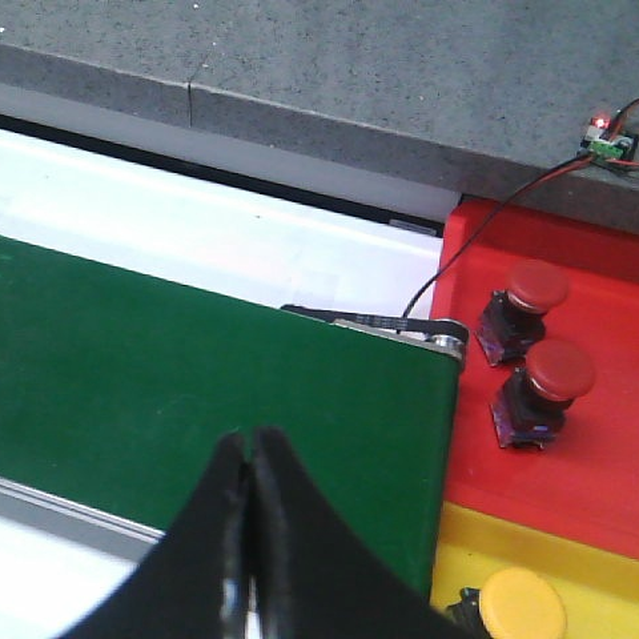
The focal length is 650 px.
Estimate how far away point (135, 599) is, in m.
0.067
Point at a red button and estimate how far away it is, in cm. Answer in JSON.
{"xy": [561, 369], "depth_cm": 36.9}
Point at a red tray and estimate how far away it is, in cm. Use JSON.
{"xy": [599, 489], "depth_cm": 40.4}
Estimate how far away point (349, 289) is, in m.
0.500
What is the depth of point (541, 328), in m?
0.432
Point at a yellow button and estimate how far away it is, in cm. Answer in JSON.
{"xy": [519, 605], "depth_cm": 29.2}
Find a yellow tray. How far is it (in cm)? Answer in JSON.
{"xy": [617, 598], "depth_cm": 36.3}
